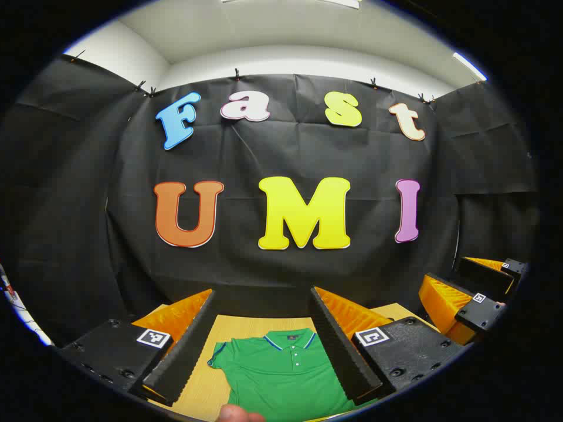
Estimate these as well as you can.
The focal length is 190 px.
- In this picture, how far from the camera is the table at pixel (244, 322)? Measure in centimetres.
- About 58.7cm
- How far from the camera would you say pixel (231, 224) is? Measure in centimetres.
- About 64.7cm
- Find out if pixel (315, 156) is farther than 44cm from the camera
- Yes
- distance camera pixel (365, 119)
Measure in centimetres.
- About 69.8cm
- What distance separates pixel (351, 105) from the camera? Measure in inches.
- About 27.7in
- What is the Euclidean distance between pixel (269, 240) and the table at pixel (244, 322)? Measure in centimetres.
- About 38.2cm
